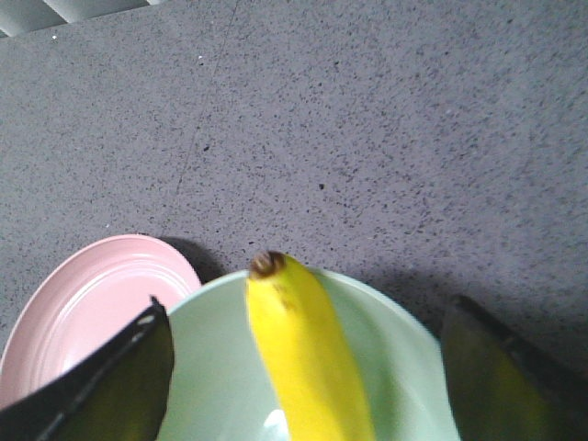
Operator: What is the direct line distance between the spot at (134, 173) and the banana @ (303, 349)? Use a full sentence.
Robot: The distance separating the spot at (134, 173) and the banana @ (303, 349) is roughly 329 millimeters.
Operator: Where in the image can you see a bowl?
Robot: (202, 367)
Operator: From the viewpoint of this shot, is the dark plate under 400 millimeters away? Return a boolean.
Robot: This image doesn't seem to have a dark plate in it.
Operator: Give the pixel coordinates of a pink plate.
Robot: (82, 303)
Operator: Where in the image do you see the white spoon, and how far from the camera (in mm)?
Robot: I can't find the white spoon in this picture.
